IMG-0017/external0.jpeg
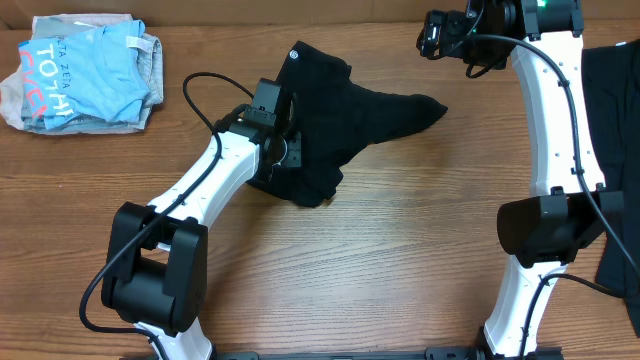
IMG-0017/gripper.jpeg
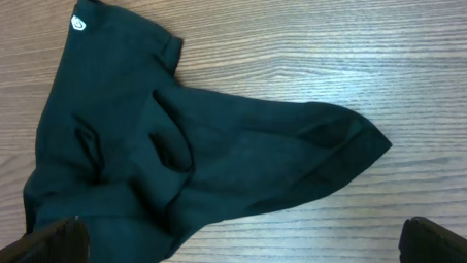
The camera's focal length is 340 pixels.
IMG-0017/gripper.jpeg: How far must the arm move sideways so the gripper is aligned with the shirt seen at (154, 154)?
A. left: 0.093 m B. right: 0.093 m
A.
